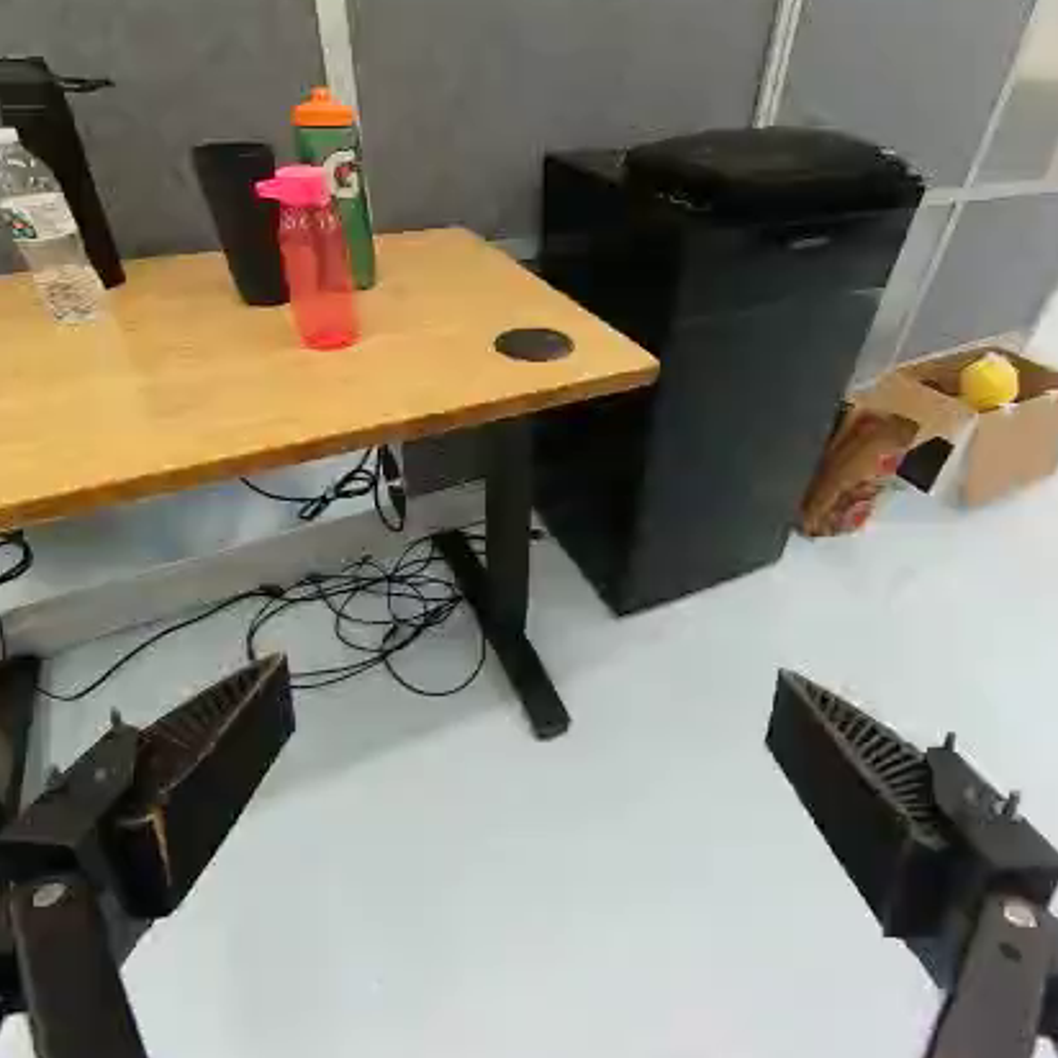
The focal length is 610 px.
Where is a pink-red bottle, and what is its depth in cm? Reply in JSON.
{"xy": [319, 288], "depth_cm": 66.5}
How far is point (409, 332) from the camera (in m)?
0.761
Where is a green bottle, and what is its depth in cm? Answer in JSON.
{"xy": [350, 181], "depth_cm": 76.8}
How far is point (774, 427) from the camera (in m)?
1.194
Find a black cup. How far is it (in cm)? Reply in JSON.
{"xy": [237, 224], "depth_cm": 73.8}
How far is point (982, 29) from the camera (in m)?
1.429
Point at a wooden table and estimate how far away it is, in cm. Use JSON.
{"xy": [201, 422], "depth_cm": 58.2}
